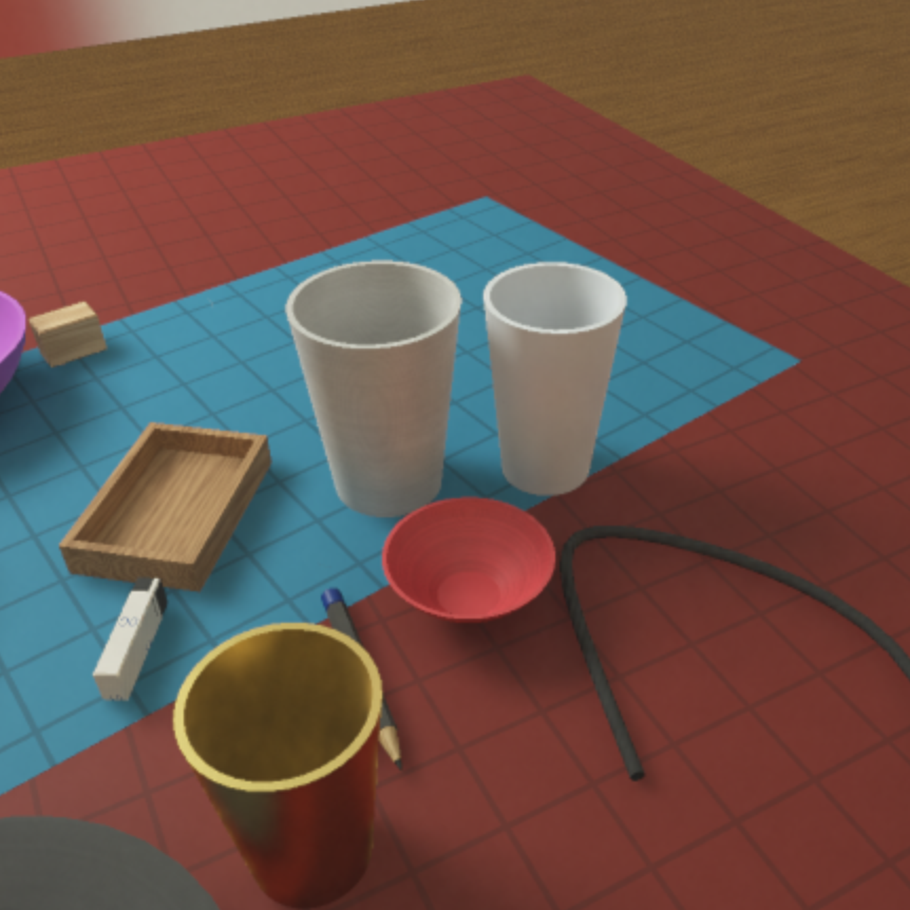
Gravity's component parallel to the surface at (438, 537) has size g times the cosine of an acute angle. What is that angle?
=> about 41 deg
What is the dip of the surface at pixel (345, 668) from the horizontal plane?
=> about 84 deg
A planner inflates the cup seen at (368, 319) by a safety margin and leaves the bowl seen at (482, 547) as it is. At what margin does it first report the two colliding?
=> about 0.026m
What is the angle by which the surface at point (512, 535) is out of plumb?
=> about 39 deg
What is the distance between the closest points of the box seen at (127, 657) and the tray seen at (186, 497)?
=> about 0.010m
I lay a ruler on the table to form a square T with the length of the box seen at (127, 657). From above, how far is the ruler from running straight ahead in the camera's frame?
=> about 85 deg
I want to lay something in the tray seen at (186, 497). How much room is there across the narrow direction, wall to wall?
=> about 0.060m
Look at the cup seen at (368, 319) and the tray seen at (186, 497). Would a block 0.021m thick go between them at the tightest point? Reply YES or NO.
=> YES
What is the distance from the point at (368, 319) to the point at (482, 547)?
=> about 0.137m
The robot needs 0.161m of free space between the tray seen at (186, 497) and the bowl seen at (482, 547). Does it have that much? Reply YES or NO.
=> NO
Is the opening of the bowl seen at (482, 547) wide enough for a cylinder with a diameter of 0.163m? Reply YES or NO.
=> NO
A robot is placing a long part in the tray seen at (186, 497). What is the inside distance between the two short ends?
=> about 0.093m
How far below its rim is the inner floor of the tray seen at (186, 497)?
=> about 0.014m
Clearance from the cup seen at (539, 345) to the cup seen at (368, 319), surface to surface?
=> about 0.012m
